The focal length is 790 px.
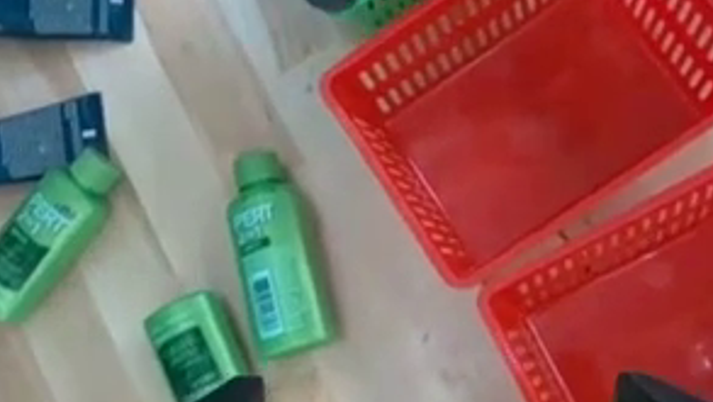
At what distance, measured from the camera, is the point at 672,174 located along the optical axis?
36.1cm

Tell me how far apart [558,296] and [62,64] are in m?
0.297

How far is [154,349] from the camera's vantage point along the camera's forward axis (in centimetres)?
37.9

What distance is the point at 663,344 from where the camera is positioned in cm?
34.2

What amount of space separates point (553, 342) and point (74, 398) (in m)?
0.244

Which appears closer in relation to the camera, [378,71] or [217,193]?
[378,71]

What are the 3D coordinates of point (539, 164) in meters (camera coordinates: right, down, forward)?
(0.086, -0.017, 0.375)

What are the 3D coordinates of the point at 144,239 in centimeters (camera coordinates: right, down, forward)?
(-11.0, 2.1, 41.7)

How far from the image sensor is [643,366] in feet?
1.123

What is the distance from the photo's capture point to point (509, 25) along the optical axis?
1.267 ft

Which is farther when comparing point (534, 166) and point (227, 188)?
point (227, 188)

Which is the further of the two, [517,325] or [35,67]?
[35,67]

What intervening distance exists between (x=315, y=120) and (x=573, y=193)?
0.133 metres

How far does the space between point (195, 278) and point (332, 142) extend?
9.8 cm

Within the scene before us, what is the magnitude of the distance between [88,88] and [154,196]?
2.96 inches

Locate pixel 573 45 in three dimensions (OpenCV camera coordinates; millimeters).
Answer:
(103, -73, 384)

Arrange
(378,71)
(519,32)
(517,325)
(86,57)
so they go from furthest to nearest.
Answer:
(86,57) > (519,32) > (378,71) > (517,325)

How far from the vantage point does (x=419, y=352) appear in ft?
1.214

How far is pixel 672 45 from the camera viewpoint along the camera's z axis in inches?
14.03

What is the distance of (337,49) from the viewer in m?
0.416

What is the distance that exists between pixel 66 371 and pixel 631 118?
0.308m

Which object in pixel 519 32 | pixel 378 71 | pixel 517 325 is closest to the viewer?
pixel 517 325

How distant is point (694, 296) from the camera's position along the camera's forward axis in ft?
1.128
